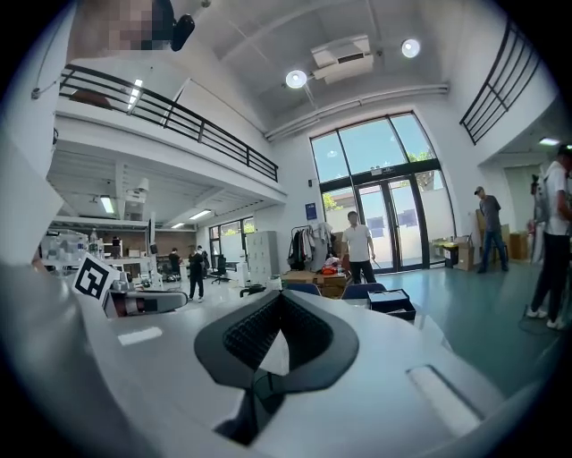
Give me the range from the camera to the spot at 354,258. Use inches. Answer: 82.0 inches
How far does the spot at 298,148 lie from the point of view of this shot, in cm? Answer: 388.8 centimetres
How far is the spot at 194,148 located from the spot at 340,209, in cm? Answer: 349.5 centimetres
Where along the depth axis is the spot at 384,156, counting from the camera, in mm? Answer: 2879 millimetres
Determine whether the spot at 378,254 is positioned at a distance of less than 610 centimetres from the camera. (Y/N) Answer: Y
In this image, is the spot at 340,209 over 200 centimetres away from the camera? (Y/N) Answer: Y
